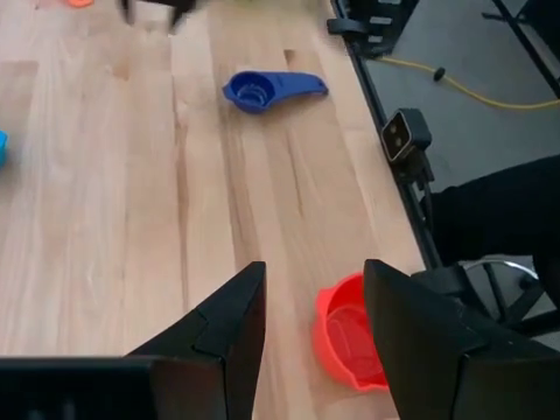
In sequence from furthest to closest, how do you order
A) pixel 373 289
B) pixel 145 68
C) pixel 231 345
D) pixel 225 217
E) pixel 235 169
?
pixel 145 68 > pixel 235 169 > pixel 225 217 > pixel 373 289 > pixel 231 345

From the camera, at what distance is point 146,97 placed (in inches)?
16.13

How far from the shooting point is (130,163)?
36.6cm

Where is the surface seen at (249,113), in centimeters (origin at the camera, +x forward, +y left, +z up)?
(42.4, 3.5, 10.7)

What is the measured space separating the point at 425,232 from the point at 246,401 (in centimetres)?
34.7

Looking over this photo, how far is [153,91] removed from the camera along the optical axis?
16.39 inches

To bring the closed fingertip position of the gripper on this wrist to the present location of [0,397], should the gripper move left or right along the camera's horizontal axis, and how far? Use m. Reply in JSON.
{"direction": "left", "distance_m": 0.038}

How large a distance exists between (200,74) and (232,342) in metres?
0.43

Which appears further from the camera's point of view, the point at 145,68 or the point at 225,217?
the point at 145,68

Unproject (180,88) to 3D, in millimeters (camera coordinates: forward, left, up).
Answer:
(425, 112, 137)

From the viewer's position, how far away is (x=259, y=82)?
427 mm

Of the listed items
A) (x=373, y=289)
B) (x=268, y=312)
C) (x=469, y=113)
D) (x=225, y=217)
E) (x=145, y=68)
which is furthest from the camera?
(x=469, y=113)

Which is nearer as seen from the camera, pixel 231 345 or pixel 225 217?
pixel 231 345

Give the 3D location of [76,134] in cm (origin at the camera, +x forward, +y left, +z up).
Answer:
(37.2, 20.0, 7.4)

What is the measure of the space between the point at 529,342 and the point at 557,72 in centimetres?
258.4

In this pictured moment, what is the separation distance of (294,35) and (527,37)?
2.33 metres

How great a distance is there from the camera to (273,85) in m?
0.42

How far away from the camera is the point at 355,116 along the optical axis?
0.45 metres

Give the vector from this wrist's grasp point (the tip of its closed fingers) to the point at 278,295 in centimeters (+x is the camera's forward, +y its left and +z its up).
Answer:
(21.8, 1.3, -5.4)

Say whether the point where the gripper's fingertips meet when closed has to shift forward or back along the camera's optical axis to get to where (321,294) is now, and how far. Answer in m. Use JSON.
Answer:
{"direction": "forward", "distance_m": 0.175}

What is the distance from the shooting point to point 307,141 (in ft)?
1.38

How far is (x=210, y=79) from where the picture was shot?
1.443ft

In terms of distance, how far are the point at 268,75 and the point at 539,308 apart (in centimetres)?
134.4

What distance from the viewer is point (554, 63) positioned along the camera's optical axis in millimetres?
2066

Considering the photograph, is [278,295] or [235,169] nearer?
[278,295]

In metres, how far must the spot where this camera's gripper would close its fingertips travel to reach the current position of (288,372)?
0.22

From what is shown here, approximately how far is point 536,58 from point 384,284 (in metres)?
2.61
